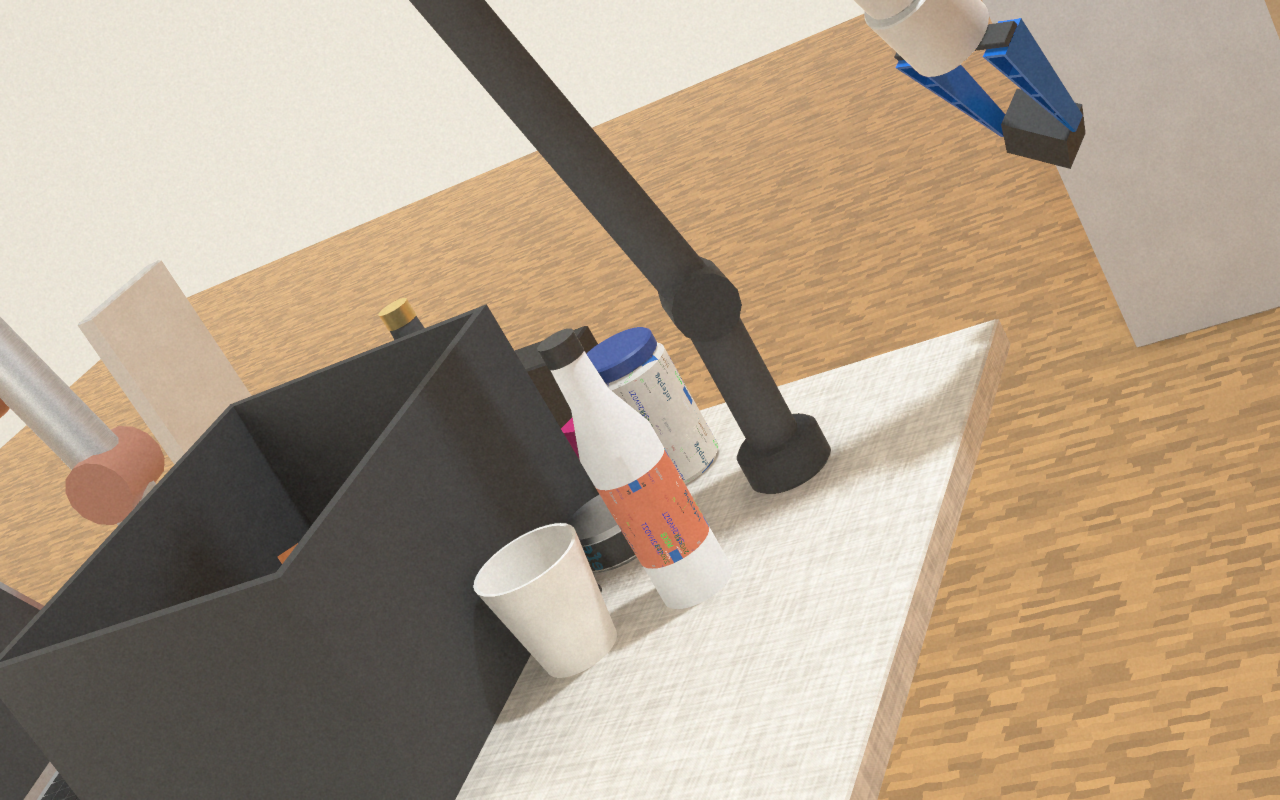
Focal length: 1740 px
From the viewpoint of this photo, the point at 614,764 is 1.19 m away.
From where the picture was taken, the cup @ 551,602 is about 1.30 m away.
Judging by eye, the jar @ 657,397 is 1.50 m from the camera.
The estimated distance from the point at 1034,165 to the jar @ 657,397 is 2.56 m.
